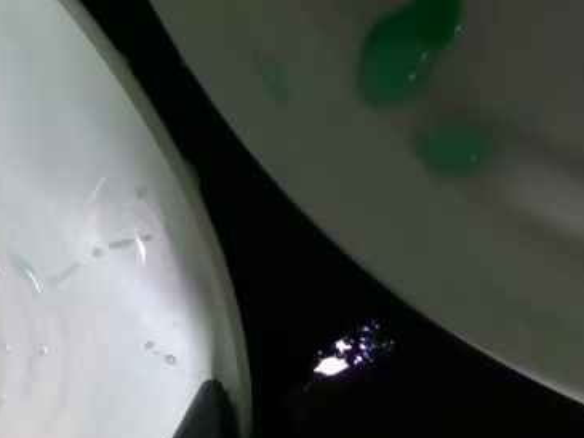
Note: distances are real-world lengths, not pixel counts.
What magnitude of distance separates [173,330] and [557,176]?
65 millimetres

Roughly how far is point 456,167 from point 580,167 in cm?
1.6

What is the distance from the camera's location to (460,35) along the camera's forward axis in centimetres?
6.9

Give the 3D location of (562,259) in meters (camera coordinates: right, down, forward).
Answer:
(0.038, 0.006, 0.079)

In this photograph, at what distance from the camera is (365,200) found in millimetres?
77

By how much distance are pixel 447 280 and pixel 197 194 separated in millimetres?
41

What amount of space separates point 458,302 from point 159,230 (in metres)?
0.05

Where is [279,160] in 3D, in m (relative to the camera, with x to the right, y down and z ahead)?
(-0.002, -0.008, 0.076)

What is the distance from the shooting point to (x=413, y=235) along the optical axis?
7.8 cm

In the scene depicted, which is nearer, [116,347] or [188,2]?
[188,2]

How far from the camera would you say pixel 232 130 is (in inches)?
2.96

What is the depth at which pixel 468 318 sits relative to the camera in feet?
0.27

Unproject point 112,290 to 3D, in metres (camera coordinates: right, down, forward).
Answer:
(-0.032, 0.013, 0.090)

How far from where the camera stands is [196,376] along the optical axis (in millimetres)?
95

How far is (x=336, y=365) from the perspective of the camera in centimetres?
9.2

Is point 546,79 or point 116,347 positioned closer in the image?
point 546,79

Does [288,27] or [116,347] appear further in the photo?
[116,347]

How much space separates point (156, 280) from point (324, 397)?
37 millimetres

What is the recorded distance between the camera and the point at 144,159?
0.08m

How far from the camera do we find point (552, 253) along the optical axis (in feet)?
0.26

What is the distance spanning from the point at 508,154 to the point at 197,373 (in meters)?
0.06
